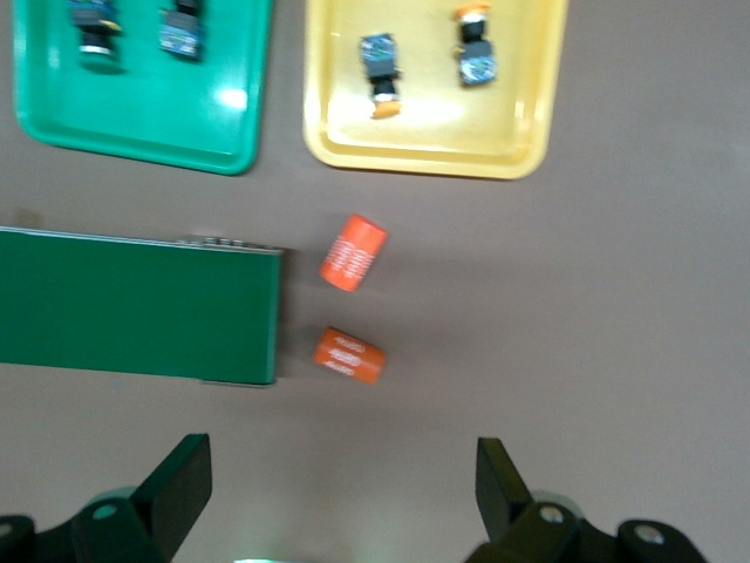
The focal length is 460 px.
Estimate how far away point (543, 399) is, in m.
0.605
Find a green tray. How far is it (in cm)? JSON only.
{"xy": [162, 108], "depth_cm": 50.6}
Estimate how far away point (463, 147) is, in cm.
52.4
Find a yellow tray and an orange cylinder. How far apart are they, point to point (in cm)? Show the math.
Yellow tray: at (488, 129), depth ≈ 52.0 cm
Orange cylinder: at (342, 352), depth ≈ 54.6 cm
Difference across the image ≈ 31.0 cm
Depth difference = 54.6 − 52.0 = 2.6 cm
Straight-line distance = √(difference across the image² + depth difference²) = √(31.0² + 2.6²) = 31.1 cm
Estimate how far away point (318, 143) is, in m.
0.499
